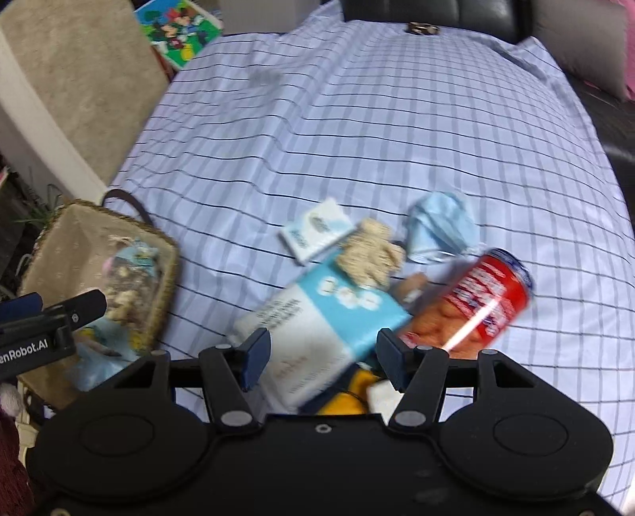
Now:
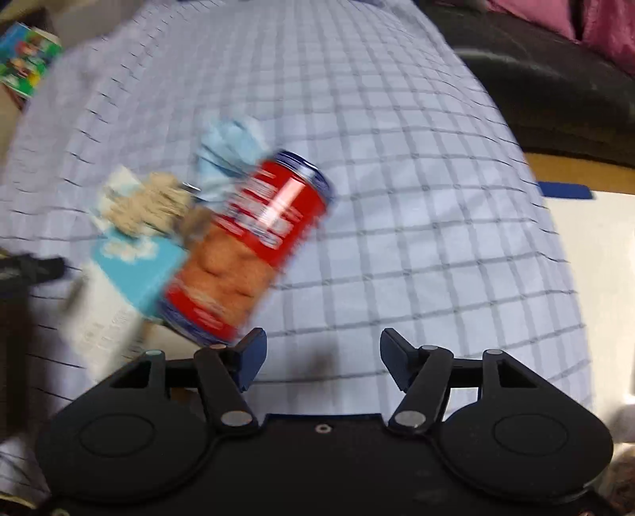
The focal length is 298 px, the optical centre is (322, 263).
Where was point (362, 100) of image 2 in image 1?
[546, 200]
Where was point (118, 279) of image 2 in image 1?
[335, 320]
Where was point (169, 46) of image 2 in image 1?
[356, 72]
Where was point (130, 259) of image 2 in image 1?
[350, 304]
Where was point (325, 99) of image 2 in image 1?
[518, 189]
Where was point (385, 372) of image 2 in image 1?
hidden
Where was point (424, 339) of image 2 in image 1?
hidden
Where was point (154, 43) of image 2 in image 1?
[337, 62]
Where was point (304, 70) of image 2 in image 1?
[498, 150]
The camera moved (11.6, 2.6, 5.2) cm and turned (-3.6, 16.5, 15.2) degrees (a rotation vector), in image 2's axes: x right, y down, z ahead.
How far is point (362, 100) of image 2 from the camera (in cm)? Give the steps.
In image 1: (546, 200)
Lens distortion: too large to triangulate
Estimated depth ≈ 30.6 cm
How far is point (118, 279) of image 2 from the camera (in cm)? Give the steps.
In image 1: (335, 320)
Lens distortion: too large to triangulate
Estimated depth ≈ 20.2 cm
